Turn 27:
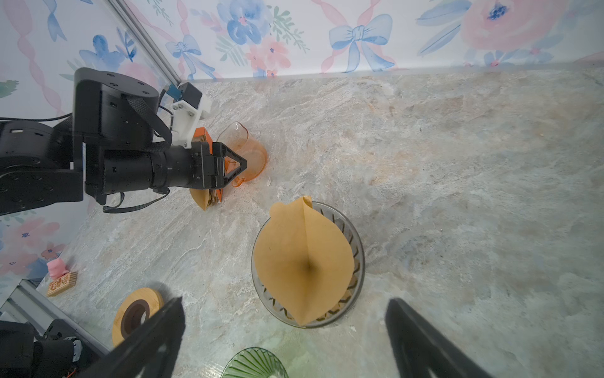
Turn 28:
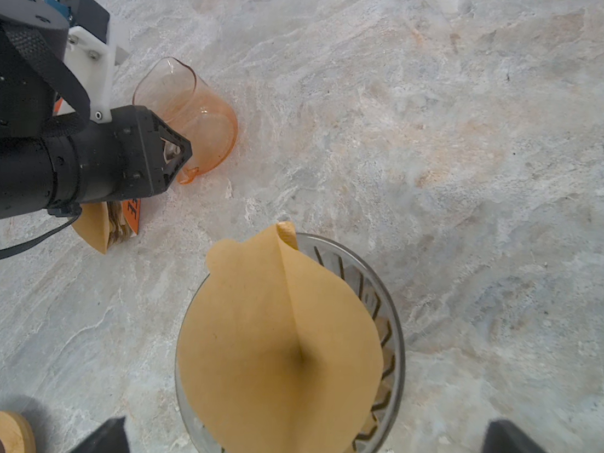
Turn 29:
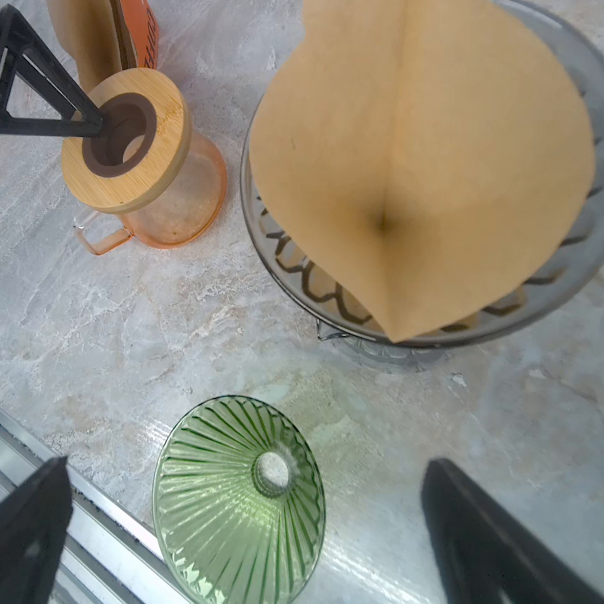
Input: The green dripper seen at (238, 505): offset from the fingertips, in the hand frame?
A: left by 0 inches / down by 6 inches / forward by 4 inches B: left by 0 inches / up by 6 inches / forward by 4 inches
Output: A
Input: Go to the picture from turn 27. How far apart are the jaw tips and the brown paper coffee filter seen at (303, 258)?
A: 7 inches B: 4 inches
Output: A
